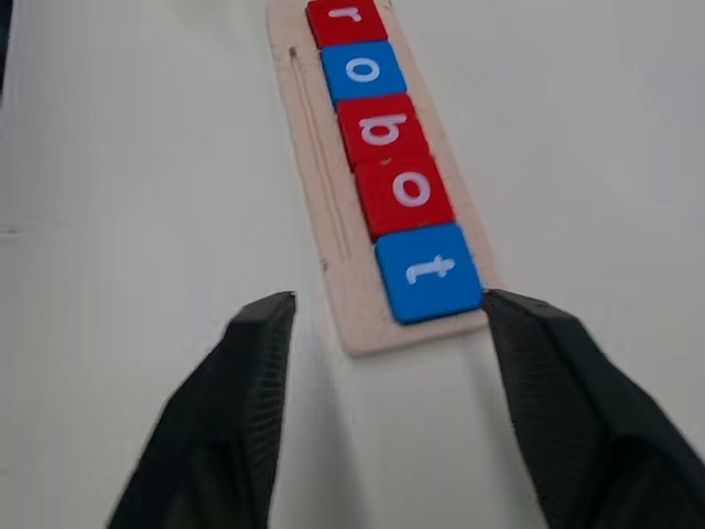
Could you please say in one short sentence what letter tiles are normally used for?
They are normally used for spelling out words.
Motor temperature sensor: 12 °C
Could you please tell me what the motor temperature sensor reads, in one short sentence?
The motor temperature sensor reads 12 °C.
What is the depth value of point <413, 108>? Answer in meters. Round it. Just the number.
0.18
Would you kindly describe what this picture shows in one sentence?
Two black gripper fingers are near a light wooden board on a white surface, holding red and blue letter tiles that spell "robot".
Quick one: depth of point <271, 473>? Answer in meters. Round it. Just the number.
0.08
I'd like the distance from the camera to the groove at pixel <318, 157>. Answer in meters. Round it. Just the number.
0.17
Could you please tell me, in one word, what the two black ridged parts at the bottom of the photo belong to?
Gripper
